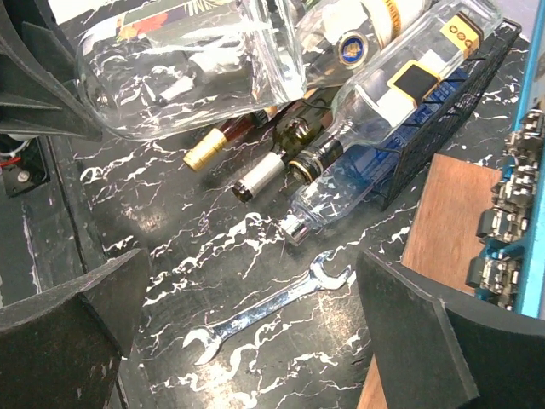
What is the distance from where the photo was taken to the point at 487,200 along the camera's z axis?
46.9 cm

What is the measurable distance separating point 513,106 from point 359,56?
29.0 centimetres

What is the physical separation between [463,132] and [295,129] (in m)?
0.245

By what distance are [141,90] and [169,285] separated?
29.8 centimetres

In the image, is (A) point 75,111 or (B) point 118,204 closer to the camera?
(A) point 75,111

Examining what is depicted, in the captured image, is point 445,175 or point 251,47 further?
point 445,175

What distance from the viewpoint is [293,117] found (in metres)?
0.477

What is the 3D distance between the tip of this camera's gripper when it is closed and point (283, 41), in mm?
155

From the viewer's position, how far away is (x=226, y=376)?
0.428 meters

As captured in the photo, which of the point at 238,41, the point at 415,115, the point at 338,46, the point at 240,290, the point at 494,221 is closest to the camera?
the point at 494,221

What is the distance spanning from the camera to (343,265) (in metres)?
0.468

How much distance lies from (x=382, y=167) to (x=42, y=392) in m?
0.449

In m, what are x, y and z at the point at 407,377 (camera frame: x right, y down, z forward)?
(0.037, 0.047, 0.101)

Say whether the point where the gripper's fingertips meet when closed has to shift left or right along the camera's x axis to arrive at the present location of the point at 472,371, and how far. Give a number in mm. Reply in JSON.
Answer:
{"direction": "right", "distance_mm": 47}

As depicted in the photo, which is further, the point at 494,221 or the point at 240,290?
the point at 240,290

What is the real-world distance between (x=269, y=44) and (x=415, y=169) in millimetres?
314

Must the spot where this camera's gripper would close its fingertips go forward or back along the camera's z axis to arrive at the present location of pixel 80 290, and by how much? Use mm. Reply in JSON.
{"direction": "back", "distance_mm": 55}

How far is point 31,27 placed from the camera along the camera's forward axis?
267 mm

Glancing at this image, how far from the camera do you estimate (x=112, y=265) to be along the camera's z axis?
120 millimetres

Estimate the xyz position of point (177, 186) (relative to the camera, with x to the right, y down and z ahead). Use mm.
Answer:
(-140, -27, 538)

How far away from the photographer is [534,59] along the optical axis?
0.677ft

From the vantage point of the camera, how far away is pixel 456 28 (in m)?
0.378

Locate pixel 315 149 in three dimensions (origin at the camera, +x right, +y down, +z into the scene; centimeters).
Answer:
(4.0, -5.1, 35.0)

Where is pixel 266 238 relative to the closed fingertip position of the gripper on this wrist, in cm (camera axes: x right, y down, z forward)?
(-0.1, 2.4, 34.4)

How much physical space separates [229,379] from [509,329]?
1.356 feet

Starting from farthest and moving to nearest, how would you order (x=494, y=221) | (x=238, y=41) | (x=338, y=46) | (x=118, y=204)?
(x=118, y=204) > (x=338, y=46) > (x=238, y=41) > (x=494, y=221)

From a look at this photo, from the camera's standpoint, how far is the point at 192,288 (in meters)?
0.474
